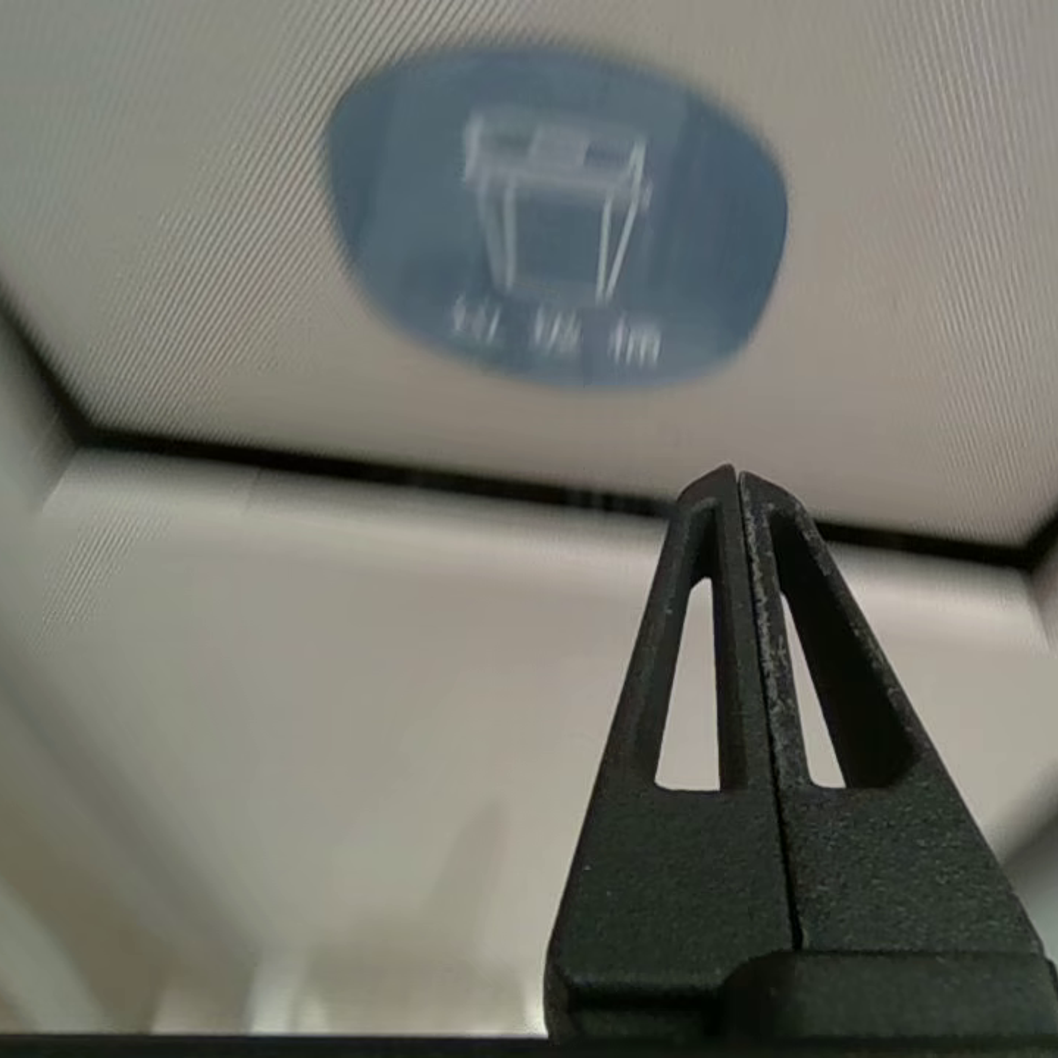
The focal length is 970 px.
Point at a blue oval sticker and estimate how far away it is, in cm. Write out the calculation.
Pixel: (559, 196)
Endpoints: (328, 171), (779, 261)
Size in the image = √((779 − 328)² + (261 − 171)²) = 460 px
Physical size ≈ 9.5 cm
Depth = focal length × physical size / size in the image = 970 × 9.5 / 460 = 20.0 cm
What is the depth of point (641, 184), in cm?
19.5
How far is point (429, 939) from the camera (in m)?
0.558
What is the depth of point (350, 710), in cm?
34.9
